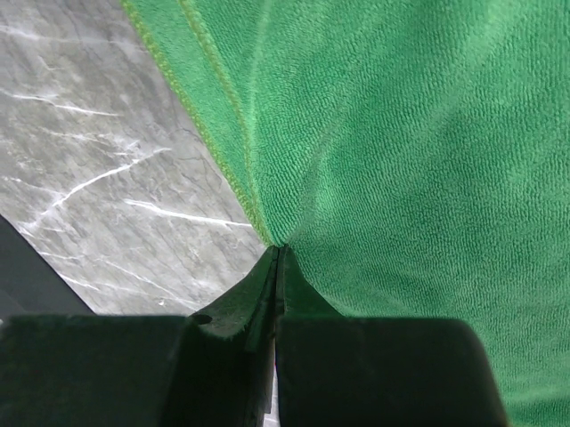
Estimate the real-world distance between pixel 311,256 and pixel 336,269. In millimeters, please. 15
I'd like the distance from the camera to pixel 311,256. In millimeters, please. 165
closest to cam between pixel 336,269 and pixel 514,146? pixel 514,146
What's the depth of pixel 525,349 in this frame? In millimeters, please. 181
